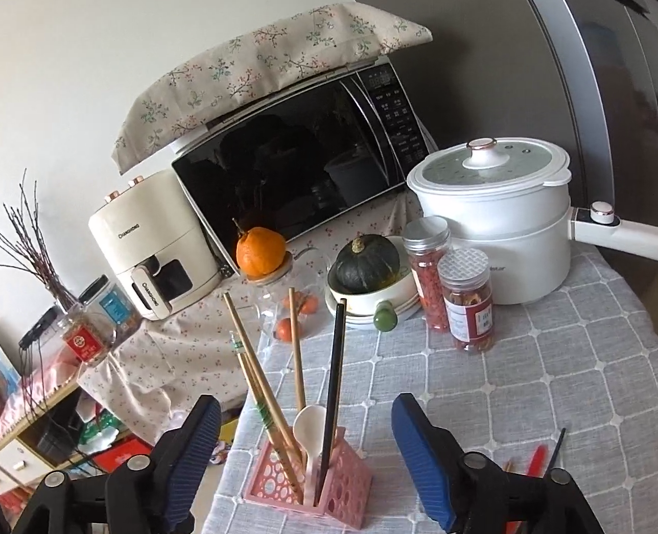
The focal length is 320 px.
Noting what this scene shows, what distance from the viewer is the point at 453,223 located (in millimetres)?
349

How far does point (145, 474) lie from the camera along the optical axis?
0.195 ft

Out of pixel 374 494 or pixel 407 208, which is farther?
pixel 407 208

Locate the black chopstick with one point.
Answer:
(334, 393)

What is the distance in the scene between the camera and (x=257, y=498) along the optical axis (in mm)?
195

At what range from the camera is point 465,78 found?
0.558m

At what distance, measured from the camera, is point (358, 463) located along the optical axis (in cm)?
24.5

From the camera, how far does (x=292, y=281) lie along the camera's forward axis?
496 millimetres

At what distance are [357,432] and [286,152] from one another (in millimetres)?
454

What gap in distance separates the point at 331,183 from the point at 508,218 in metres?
0.342

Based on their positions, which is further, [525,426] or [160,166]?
[160,166]

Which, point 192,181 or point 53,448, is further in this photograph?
point 53,448

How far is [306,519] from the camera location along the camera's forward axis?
9.64 inches

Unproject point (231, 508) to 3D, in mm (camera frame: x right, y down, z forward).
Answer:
(-115, 284, 280)

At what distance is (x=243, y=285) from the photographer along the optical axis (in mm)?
633

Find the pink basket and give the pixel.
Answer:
(347, 490)

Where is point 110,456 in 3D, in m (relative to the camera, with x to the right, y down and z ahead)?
(-0.753, 0.621, 0.735)

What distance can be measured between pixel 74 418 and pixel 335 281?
38.82 inches

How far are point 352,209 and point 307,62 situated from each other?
0.311 meters

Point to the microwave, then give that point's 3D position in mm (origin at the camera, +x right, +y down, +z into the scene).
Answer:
[306,173], at (-39, -170, 552)
